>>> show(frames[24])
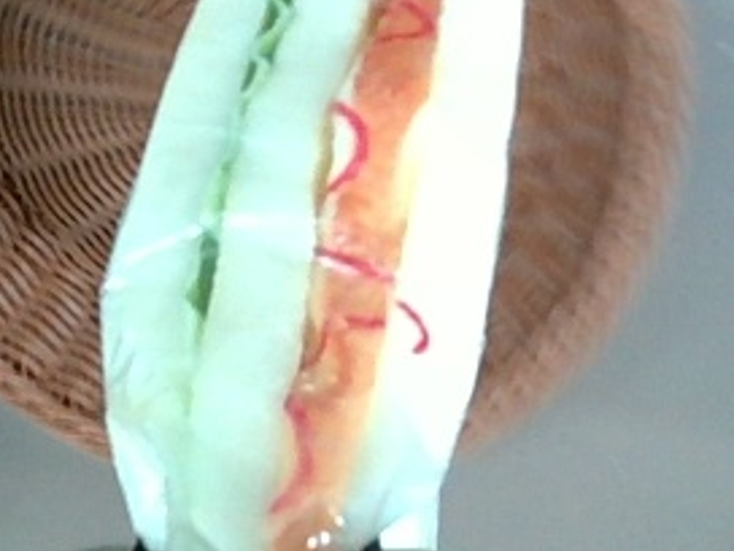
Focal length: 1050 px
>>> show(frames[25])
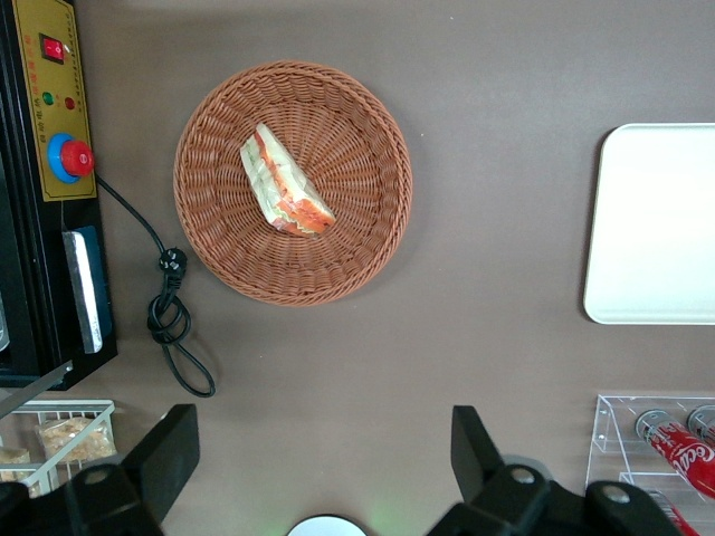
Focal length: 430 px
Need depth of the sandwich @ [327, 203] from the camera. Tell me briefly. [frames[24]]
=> It's about 0.139 m away.
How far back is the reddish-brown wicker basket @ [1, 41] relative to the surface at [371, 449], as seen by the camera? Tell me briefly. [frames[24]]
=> 0.257 m farther.
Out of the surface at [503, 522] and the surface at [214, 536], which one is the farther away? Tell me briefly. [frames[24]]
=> The surface at [503, 522], by depth.
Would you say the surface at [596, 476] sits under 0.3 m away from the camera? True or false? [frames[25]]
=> false
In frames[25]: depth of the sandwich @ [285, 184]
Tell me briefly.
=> Somewhere near 0.463 m.
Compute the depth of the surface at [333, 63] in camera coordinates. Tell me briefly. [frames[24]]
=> About 0.149 m from the camera.
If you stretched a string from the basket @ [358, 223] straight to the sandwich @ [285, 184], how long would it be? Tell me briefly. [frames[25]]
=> I'd say 0.136 m.
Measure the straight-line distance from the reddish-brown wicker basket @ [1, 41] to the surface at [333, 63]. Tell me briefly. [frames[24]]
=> It's about 0.281 m.
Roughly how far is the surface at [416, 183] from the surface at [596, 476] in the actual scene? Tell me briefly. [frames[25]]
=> Estimated: 0.526 m.
